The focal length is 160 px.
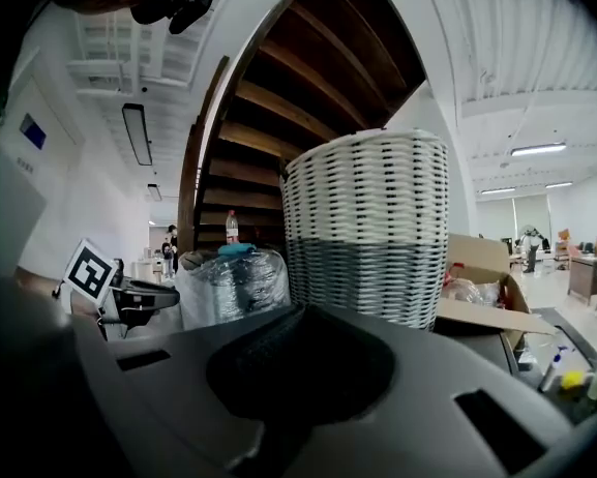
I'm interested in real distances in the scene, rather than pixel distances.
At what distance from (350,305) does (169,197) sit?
5242 millimetres

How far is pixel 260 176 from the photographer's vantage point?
4.163 ft

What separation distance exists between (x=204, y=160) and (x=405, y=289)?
1225mm

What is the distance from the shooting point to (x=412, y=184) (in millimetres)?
154

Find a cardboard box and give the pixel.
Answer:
(491, 292)

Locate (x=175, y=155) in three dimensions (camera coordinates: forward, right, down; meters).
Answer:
(2.080, -2.118, -1.382)

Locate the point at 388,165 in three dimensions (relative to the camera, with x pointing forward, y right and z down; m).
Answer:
(0.159, 0.108, -0.089)

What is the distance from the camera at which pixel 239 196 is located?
4.547 feet

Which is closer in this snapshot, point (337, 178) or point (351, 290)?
point (337, 178)

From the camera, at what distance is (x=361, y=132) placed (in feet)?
0.530

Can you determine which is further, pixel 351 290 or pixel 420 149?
pixel 351 290

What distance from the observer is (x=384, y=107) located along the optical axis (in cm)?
100.6

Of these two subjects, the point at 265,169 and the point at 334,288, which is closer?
the point at 334,288

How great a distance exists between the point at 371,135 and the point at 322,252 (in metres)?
0.178

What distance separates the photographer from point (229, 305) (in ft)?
2.051

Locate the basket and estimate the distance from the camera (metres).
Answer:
(367,230), 0.191 metres

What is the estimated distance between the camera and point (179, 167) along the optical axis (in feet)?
8.009

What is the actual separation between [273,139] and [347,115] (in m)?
0.625

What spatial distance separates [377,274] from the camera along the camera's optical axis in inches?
7.72
